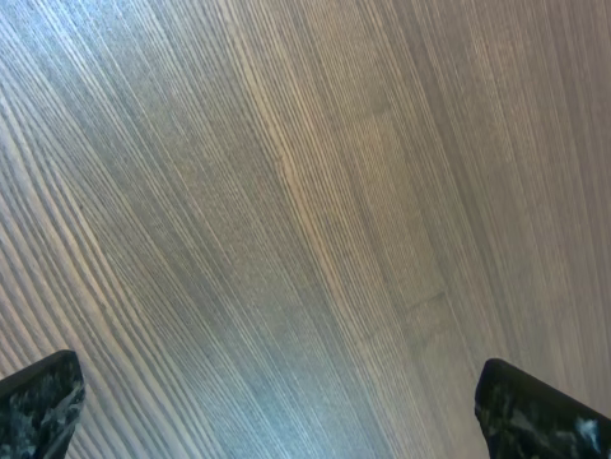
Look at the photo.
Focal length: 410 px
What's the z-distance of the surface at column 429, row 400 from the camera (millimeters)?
The camera is 382 millimeters from the surface at column 429, row 400.
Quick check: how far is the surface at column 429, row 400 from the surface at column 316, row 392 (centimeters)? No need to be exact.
Around 12 centimeters.
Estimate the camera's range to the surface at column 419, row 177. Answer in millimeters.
Approximately 333 millimeters.
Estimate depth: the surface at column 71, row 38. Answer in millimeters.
The camera is 220 millimeters from the surface at column 71, row 38.
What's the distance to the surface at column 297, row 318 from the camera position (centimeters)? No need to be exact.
Its depth is about 31 centimeters.
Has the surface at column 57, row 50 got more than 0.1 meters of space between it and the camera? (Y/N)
Y
